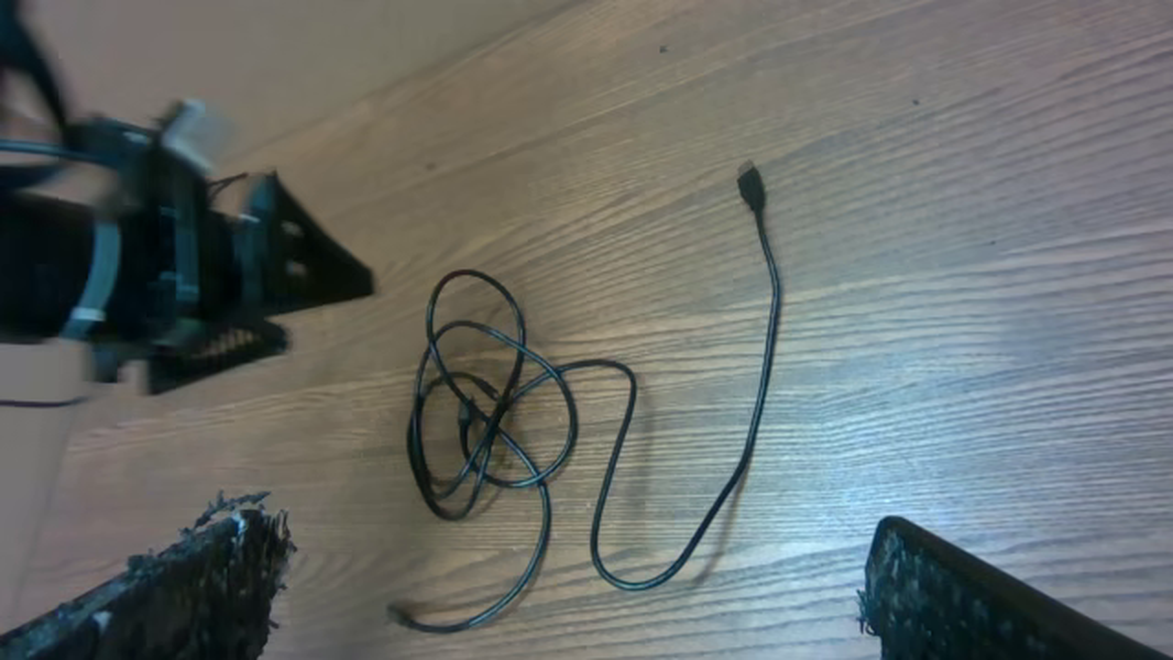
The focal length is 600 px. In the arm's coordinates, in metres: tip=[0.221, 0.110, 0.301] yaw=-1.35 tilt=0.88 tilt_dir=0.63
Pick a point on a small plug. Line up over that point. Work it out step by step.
Small plug: at (752, 186)
Spot straight below the gripper: (808, 547)
Offset right in the image: about -0.009 m
Offset up in the image: about 0.259 m
Image right, in the arm's axes = (cos(yaw), sin(yaw)) = (cos(-1.35), sin(-1.35)) = (0.219, -0.976)
Image up, in the arm's axes = (-sin(yaw), cos(yaw)) = (0.976, 0.219)
Move = offset right * image right + offset up * image up = -0.009 * (0.219, -0.976) + 0.259 * (0.976, 0.219) = (0.251, 0.066) m
New position = tip + move = (0.221, 0.110) + (0.251, 0.066) = (0.472, 0.176) m
Length of the move = sqrt(0.251^2 + 0.066^2) = 0.260 m
Lined up before moving (within 0.02 m)? 0.260 >= 0.02, so no
